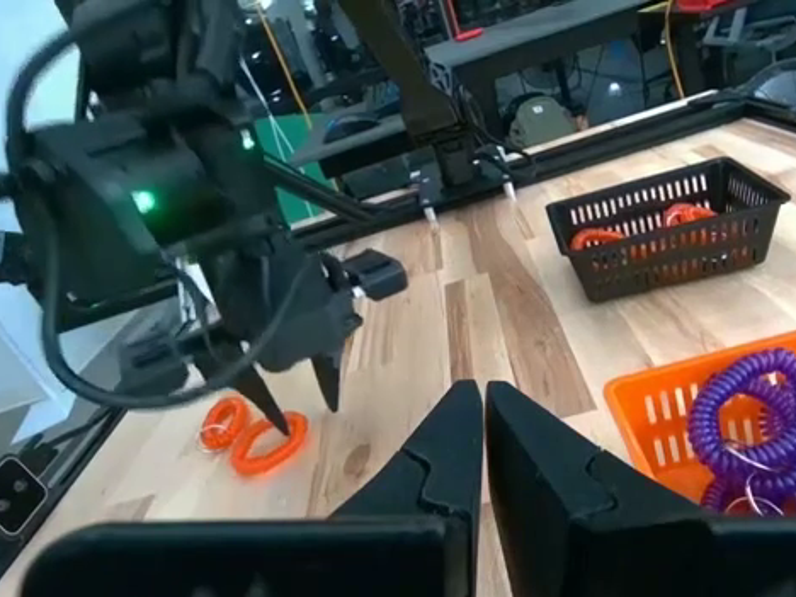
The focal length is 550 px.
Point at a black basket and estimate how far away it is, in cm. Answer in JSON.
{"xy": [667, 255], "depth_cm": 40.0}
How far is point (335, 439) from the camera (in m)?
0.386
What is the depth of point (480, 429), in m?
0.082
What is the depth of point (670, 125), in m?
0.726
